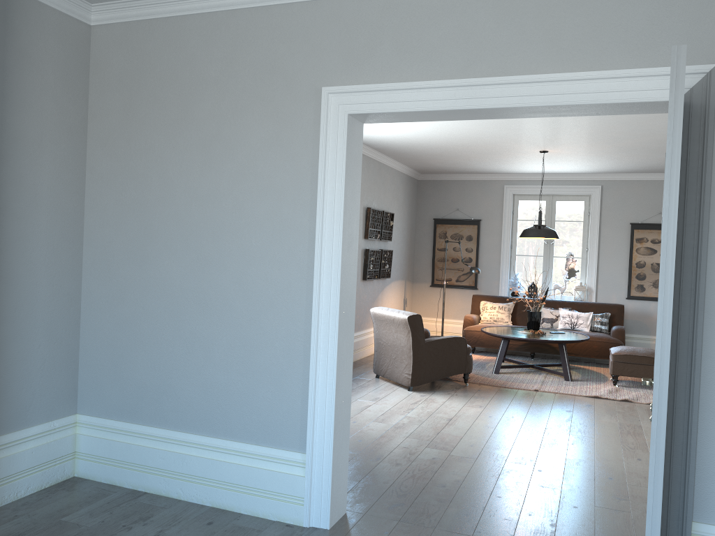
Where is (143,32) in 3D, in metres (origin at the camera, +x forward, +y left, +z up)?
(3.51, 1.21, 1.31)

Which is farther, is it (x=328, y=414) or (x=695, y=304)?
(x=328, y=414)

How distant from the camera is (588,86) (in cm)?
265

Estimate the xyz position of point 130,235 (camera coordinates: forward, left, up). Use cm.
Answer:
(354, 130, 16)

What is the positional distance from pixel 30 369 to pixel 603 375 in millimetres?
6440

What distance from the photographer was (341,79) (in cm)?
308

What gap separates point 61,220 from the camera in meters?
3.51

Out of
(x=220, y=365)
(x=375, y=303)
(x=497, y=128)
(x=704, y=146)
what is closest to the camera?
(x=704, y=146)

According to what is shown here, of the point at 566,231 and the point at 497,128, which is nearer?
the point at 497,128

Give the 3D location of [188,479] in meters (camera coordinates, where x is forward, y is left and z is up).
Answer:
(3.36, 0.91, -1.17)

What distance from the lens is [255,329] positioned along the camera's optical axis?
3250mm

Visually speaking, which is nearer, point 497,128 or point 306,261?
point 306,261

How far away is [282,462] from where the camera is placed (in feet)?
10.4

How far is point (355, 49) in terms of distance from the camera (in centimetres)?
305

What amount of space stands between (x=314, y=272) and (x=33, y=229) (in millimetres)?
1571

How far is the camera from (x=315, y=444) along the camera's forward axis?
10.2 feet

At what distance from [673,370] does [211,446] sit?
7.49 feet

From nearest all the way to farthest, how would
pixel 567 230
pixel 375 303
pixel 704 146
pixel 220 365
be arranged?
pixel 704 146 < pixel 220 365 < pixel 375 303 < pixel 567 230

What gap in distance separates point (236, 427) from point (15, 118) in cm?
198

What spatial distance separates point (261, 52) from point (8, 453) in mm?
2473

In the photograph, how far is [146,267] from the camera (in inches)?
138

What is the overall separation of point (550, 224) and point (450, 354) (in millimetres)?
4098

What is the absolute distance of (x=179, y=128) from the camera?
3.42m
